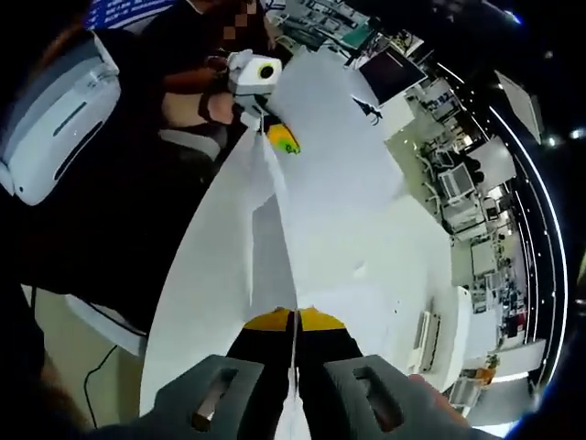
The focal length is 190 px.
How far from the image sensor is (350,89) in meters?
0.540

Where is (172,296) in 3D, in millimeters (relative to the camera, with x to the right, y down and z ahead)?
(-208, 128, 268)

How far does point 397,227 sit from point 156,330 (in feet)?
2.406

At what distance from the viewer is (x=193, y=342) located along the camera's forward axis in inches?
10.03

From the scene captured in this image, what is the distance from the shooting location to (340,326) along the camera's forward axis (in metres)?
0.085

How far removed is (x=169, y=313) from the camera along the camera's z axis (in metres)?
0.254

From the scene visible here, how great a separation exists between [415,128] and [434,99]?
4.534 ft

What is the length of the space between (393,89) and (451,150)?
3156mm

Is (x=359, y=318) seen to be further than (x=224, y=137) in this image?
No

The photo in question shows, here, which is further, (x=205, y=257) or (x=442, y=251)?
(x=442, y=251)

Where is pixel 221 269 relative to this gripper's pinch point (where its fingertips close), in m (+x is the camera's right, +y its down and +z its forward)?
(-0.142, 0.030, 0.196)

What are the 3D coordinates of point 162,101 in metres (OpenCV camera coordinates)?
(-0.297, -0.276, 0.296)

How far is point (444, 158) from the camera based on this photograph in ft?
8.316

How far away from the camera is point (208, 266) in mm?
315

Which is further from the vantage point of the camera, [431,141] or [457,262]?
[431,141]

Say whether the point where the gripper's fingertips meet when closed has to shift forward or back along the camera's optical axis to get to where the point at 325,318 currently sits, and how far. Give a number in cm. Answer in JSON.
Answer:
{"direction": "back", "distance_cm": 3.4}

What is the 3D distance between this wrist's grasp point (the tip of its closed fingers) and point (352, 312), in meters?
0.359

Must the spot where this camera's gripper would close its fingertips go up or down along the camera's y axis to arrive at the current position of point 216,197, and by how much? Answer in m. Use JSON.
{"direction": "up", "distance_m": 0.106}

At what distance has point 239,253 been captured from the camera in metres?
0.350

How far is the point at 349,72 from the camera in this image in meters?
0.614

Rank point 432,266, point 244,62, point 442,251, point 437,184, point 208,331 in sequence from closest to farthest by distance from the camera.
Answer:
point 244,62, point 208,331, point 432,266, point 442,251, point 437,184

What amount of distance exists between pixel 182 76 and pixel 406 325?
1246mm

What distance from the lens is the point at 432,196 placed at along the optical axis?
8.721 ft

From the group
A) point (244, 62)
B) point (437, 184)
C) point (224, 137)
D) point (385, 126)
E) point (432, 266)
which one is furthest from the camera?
point (437, 184)

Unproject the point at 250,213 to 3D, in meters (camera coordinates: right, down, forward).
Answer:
(-0.087, -0.019, 0.386)

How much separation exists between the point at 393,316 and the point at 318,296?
0.950 feet

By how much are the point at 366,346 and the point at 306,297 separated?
0.778 feet
